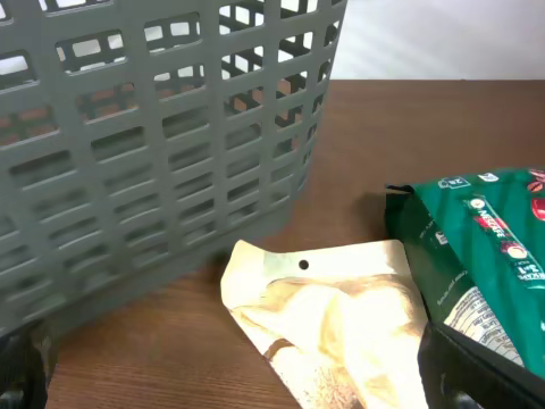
> Which object lies further away from the lens, point (x=120, y=311) or point (x=317, y=226)?
point (x=317, y=226)
> Check: point (x=271, y=164) nearer than 400mm to camera?
yep
> Camera distance of point (x=61, y=283) (millimeters)? Just the number.
210
